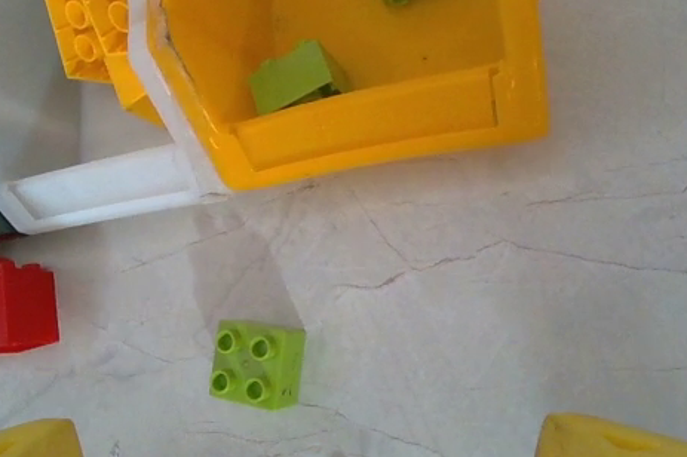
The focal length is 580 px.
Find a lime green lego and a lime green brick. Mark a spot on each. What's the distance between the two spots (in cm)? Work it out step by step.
Lime green lego: at (255, 370), depth ≈ 22.9 cm
Lime green brick: at (306, 76), depth ≈ 21.9 cm
Offset in the image plane ≈ 11.4 cm
Depth offset = 22.9 - 21.9 = 1.0 cm
Total distance = √(offset in the image plane² + depth offset²) = √(11.4² + 1.0²) = 11.4 cm
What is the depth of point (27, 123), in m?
0.28
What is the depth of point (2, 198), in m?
0.27
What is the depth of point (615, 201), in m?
0.20
